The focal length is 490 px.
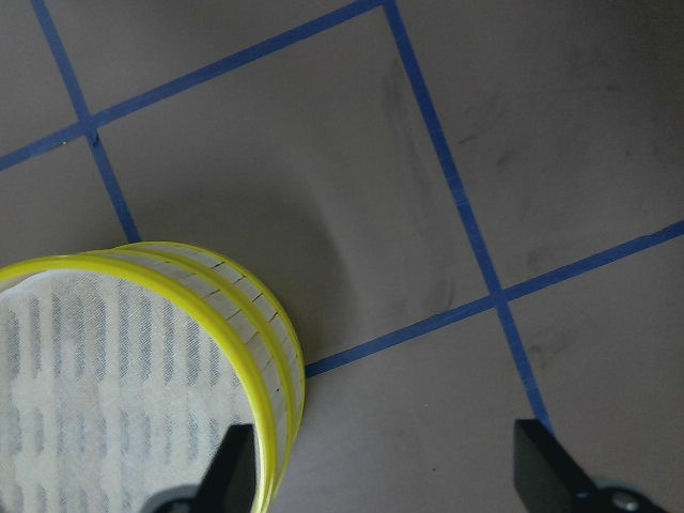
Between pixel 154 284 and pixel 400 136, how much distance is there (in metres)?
0.203

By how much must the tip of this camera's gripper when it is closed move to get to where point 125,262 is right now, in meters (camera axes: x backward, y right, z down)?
(-0.099, -0.128, -0.055)

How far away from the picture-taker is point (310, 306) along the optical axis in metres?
0.375

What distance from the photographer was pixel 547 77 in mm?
356

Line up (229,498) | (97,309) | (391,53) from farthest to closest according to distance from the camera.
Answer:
(391,53) > (97,309) > (229,498)

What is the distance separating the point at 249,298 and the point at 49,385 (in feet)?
0.429

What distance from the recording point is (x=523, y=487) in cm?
14.1

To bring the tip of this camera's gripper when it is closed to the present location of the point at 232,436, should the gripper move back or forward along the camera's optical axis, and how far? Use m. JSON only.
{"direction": "back", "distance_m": 0.021}

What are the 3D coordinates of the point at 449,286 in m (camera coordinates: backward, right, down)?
(-0.370, 0.076, 0.025)

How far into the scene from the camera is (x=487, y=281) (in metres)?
0.369

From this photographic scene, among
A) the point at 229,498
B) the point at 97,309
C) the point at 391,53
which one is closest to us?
the point at 229,498

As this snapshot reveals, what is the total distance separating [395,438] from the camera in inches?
15.01

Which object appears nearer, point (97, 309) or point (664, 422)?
point (97, 309)

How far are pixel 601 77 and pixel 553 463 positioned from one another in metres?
0.321

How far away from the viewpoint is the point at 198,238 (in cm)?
37.4

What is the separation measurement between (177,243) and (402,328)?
0.596 ft

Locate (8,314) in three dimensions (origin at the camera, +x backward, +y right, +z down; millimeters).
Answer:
(-291, -202, 37)

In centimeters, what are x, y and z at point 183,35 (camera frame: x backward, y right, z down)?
(-36.0, -12.1, -15.9)

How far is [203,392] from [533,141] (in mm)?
283

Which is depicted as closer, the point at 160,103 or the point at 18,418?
the point at 18,418

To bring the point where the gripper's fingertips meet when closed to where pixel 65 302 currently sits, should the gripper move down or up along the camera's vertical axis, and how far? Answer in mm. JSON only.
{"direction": "up", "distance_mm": 31}

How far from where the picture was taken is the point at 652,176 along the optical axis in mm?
359

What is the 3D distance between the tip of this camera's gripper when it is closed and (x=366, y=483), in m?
0.255

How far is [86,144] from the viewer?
1.212 feet

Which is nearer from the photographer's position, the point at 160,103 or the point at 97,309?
the point at 97,309

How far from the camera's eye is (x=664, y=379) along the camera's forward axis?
1.218 feet

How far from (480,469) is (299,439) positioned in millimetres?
142
